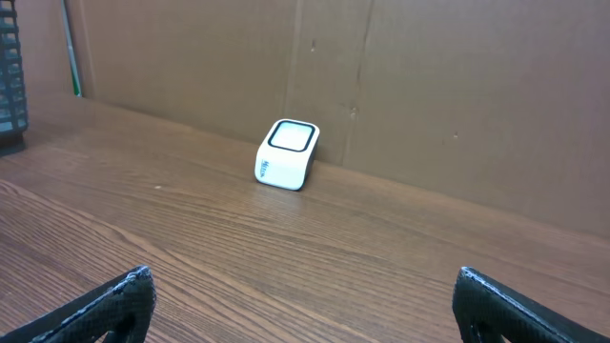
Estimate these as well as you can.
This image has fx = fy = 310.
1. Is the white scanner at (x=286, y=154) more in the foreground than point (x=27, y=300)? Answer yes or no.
No.
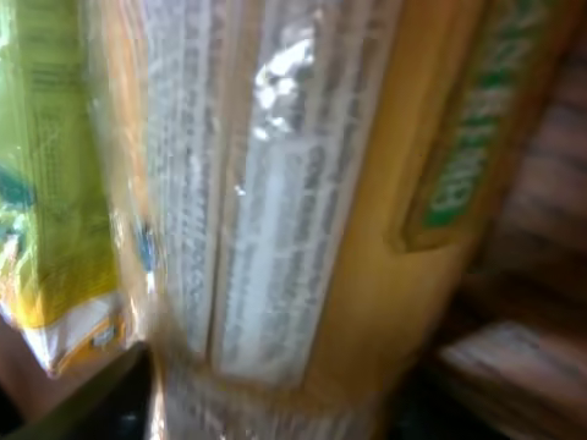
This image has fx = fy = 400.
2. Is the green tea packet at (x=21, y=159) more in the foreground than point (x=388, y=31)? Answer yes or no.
No.
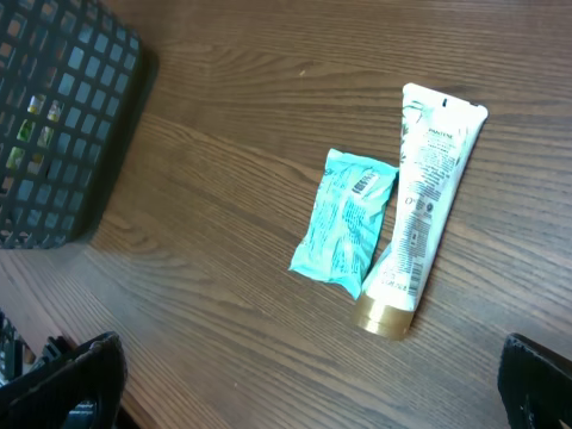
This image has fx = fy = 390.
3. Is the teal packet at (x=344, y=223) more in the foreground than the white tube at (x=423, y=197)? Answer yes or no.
No.
